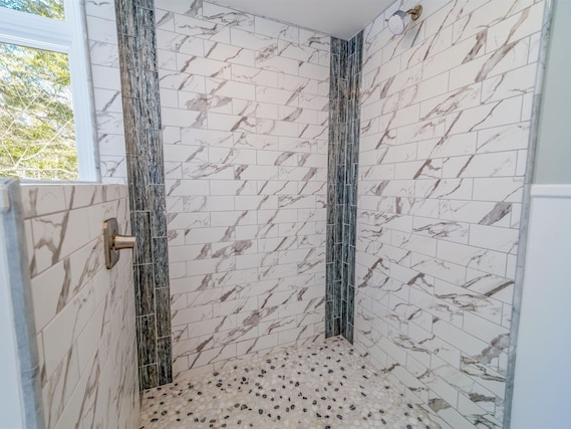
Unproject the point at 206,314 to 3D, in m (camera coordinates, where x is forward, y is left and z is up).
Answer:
(1.71, 0.57, -0.72)

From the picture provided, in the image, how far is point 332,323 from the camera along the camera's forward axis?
2127mm

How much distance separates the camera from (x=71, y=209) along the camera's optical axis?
53 cm

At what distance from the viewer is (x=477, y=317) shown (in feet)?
3.69

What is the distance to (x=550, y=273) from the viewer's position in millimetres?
851

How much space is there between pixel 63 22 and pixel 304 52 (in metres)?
1.42

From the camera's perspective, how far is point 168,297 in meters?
1.60

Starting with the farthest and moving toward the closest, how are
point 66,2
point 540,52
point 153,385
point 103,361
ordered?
1. point 153,385
2. point 66,2
3. point 540,52
4. point 103,361

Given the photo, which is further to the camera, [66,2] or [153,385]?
[153,385]

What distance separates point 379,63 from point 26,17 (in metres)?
1.90

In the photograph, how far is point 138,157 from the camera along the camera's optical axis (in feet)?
4.81

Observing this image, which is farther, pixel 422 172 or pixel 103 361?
pixel 422 172

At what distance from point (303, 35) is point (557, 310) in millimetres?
2138

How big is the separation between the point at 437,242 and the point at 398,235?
0.27 m

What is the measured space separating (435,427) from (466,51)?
2.00 metres

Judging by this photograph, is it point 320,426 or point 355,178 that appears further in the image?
point 355,178

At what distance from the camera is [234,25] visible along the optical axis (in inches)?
63.2

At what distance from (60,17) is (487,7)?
2.00 m

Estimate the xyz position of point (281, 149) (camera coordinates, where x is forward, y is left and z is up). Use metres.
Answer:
(1.82, 0.03, 0.50)

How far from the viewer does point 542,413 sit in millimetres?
862

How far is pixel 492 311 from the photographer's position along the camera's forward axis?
3.49 ft

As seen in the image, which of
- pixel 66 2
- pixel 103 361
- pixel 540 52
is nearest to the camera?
pixel 103 361

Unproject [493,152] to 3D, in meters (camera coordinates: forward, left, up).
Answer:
(1.05, -0.95, 0.28)
